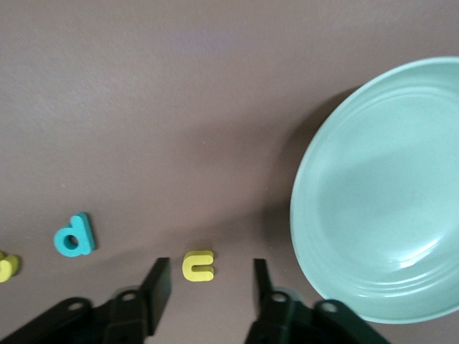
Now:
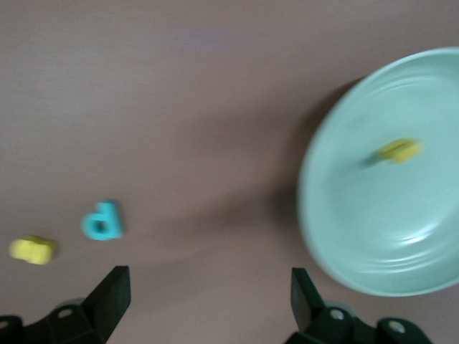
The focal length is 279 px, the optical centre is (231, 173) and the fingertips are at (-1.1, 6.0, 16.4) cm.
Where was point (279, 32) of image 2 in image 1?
[270, 36]
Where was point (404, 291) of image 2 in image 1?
[405, 318]
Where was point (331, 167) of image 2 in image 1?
[324, 181]
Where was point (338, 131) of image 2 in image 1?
[331, 143]
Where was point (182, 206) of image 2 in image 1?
[165, 221]
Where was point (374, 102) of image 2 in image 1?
[370, 113]
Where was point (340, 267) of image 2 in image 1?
[334, 291]
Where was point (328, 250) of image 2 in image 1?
[321, 272]
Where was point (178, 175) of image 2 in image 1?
[160, 188]
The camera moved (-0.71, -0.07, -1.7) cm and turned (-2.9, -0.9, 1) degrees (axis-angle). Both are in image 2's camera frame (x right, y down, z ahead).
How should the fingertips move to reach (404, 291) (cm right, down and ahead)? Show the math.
Same point in image 1: (405, 318)
Lens distortion: small
Corrected for the turn = (405, 318) rotated by (2.9, 0.9, -1) degrees = (409, 299)
Parallax in y = 299 - 291 = 8 px, too small to triangulate
Estimated depth ≈ 24.2 cm
Right of the camera ≈ 15.2 cm
Down from the camera ≈ 10.4 cm
Offset = (right, down, depth) - fingertips = (15.2, 10.4, 24.2) - (-1.1, 6.0, 16.4) = (16.3, 4.4, 7.8) cm
Would closing now pinch that exact spot? no
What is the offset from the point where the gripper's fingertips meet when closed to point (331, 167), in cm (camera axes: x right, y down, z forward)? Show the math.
Same point in image 1: (324, 181)
Lens distortion: small
Corrected for the turn = (324, 181) rotated by (2.9, 0.9, -1) degrees = (329, 165)
Parallax in x = 329 - 331 = -2 px, too small to triangulate
Estimated depth ≈ 22.1 cm
Right of the camera = (x - centre x) * depth / focal length = (331 - 231) * 22.1 / 279 = 7.9 cm
Down from the camera = (y - centre y) * depth / focal length = (167 - 173) * 22.1 / 279 = -0.5 cm
Offset = (right, down, depth) - fingertips = (7.9, -0.5, 22.1) - (-1.1, 6.0, 16.4) = (9.0, -6.5, 5.7) cm
Would closing now pinch that exact spot? no
